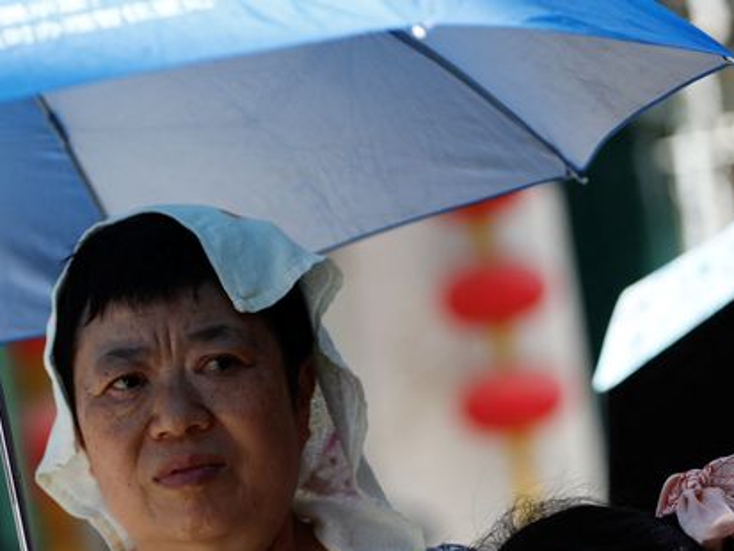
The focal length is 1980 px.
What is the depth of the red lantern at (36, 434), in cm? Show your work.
Opposite edges: (47, 398), (29, 468)
True size ≈ 29.9 cm
Size in pixels = √((47 - 29)² + (468 - 398)²) = 72 px
Distance from the camera = focal length × true size / size in pixels = 1980 × 29.9 / 72 = 822.2 cm
